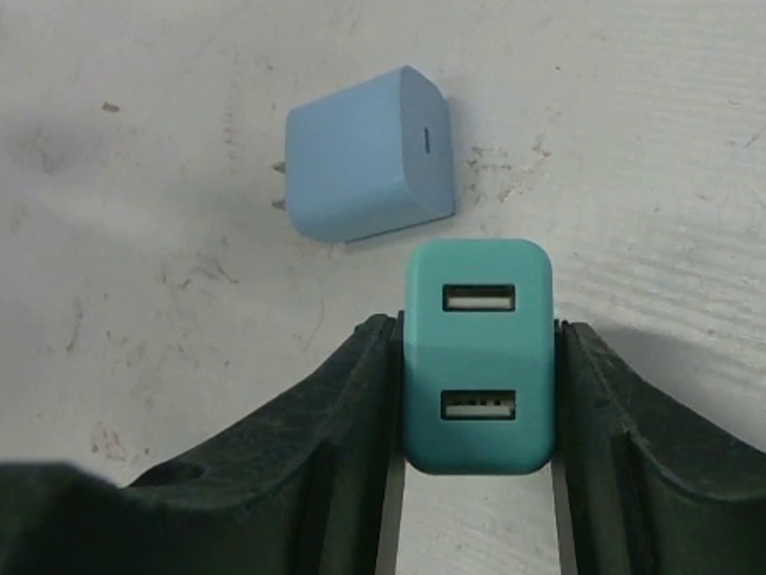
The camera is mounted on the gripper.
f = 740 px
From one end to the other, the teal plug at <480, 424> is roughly 1.5 in.
